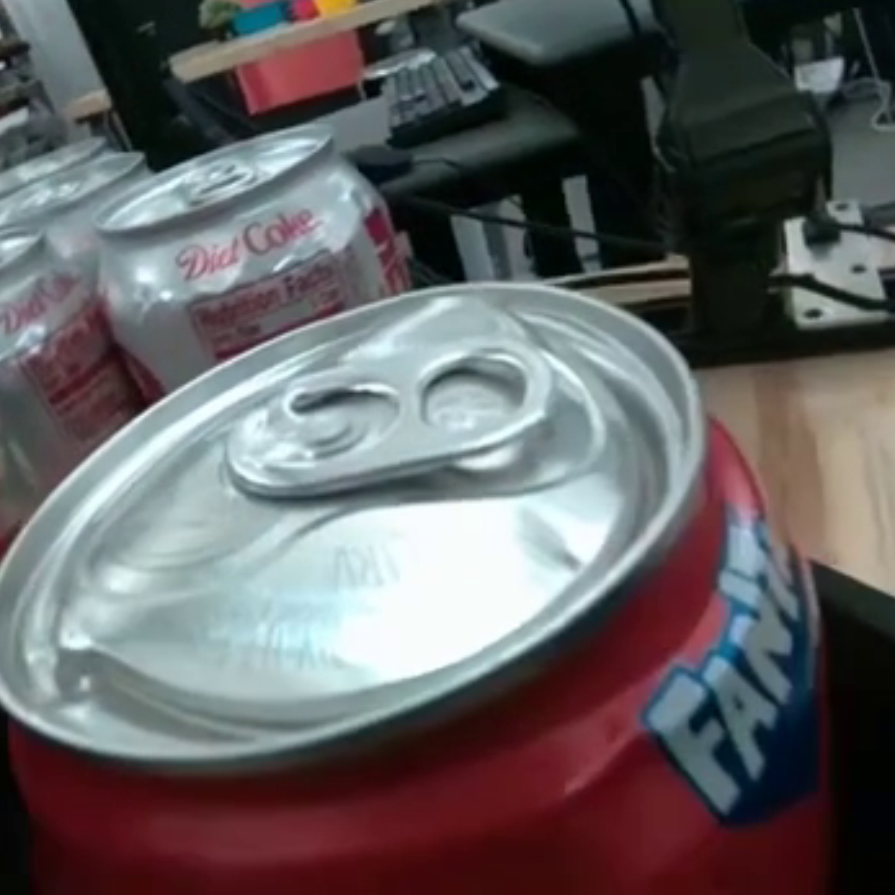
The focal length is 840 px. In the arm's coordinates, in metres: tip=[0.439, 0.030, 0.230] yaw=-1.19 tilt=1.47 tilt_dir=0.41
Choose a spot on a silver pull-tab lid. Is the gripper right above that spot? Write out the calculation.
Silver pull-tab lid: pixel (310, 444)
Going straight down, the gripper lands at: (447, 575)
Offset right in the image: about -0.008 m
Offset up in the image: about -0.014 m (measured parallel to the ground, though from here the point appears above the landing spot)
Image right, in the arm's axes = (cos(yaw), sin(yaw)) = (cos(-1.19), sin(-1.19)) = (0.372, -0.928)
Image up, in the arm's axes = (-sin(yaw), cos(yaw)) = (0.928, 0.372)
Move = offset right * image right + offset up * image up = -0.008 * (0.372, -0.928) + (-0.014) * (0.928, 0.372) = (-0.016, 0.002) m
Target = tip + move = (0.439, 0.030) + (-0.016, 0.002) = (0.423, 0.032) m
Length of the move = sqrt((-0.016)^2 + 0.002^2) = 0.016 m
Lined up (within 0.02 m)? 0.016 < 0.02, so yes
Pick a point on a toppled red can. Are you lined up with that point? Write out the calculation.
Toppled red can: pixel (401, 648)
Going straight down, the gripper lands at: (447, 575)
Offset right in the image: about -0.002 m
Offset up in the image: about -0.040 m
Image right, in the arm's axes = (cos(yaw), sin(yaw)) = (cos(-1.19), sin(-1.19)) = (0.372, -0.928)
Image up, in the arm's axes = (-sin(yaw), cos(yaw)) = (0.928, 0.372)
Move = offset right * image right + offset up * image up = -0.002 * (0.372, -0.928) + (-0.040) * (0.928, 0.372) = (-0.038, -0.013) m
Target = tip + move = (0.439, 0.030) + (-0.038, -0.013) = (0.401, 0.017) m
Length of the move = sqrt((-0.038)^2 + (-0.013)^2) = 0.040 m
Lined up (within 0.02 m)? 0.040 >= 0.02, so no
